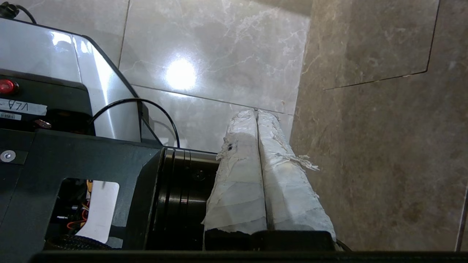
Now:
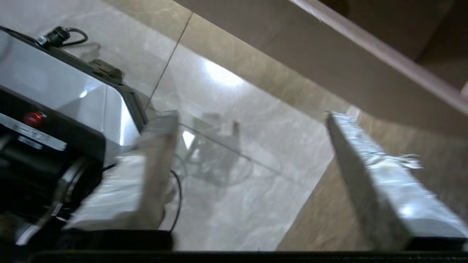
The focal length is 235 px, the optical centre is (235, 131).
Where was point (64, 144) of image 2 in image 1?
[45, 107]
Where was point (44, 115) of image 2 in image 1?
[15, 81]
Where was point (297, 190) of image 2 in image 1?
[280, 119]
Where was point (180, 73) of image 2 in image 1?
[138, 41]
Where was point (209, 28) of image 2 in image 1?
out of view
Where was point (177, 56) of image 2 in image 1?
[131, 26]
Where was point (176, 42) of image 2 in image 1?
[125, 14]
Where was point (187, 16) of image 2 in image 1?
out of view
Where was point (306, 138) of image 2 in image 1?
[271, 69]
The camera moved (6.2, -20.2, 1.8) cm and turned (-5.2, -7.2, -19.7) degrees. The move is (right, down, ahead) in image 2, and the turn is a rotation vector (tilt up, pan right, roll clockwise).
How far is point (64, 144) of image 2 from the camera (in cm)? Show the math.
In image 1: (45, 107)
Lens distortion: small
Corrected for the turn = (45, 107) rotated by (5.2, 7.2, 19.7) degrees = (106, 34)
Shift in y = 34 - 144 = -110 px
Pixels from centre = 34 - 131 = -97 px
Depth = (focal length * move down - pixels from centre * move ahead) / shift = (235 * (-20.2) - (-97) * 1.8) / (-110) = (-4747 - (-174.6)) / (-110) = -4572.4 / (-110) = 41.6 cm
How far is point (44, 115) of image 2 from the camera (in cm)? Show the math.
In image 1: (15, 81)
Lens distortion: small
Corrected for the turn = (15, 81) rotated by (5.2, 7.2, 19.7) degrees = (88, 2)
Shift in y = 2 - 115 = -113 px
Pixels from centre = 2 - 131 = -129 px
Depth = (focal length * move down - pixels from centre * move ahead) / shift = (235 * (-20.2) - (-129) * 1.8) / (-113) = (-4747 - (-232.2)) / (-113) = -4514.8 / (-113) = 40.0 cm
